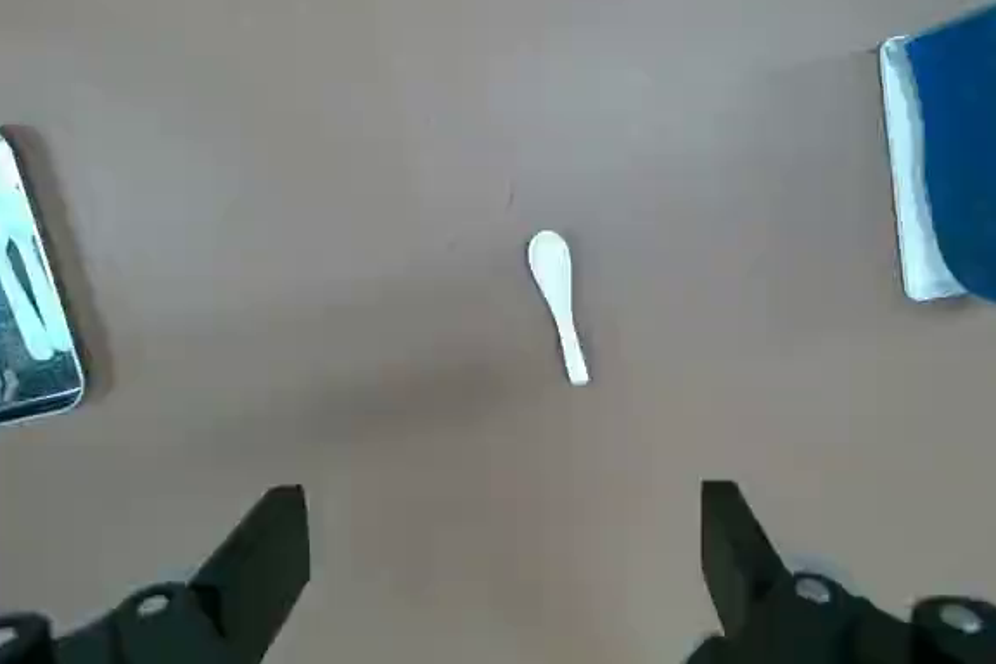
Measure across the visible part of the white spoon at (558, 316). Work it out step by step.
Real span ~ 14.3 cm
Opposite edges: (544, 230), (569, 381)
Span in pixels = sqrt((569 - 544)**2 + (381 - 230)**2) = 153 px
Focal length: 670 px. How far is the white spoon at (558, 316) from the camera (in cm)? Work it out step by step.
Distance = focal length * real span / span in pixels = 670 * 14.3 / 153 = 62.6 cm
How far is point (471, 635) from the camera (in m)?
0.656
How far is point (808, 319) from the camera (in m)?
0.622
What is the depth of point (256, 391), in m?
0.625
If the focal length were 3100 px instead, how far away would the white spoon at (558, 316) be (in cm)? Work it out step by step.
Distance = focal length * real span / span in pixels = 3100 * 14.3 / 153 = 289.7 cm
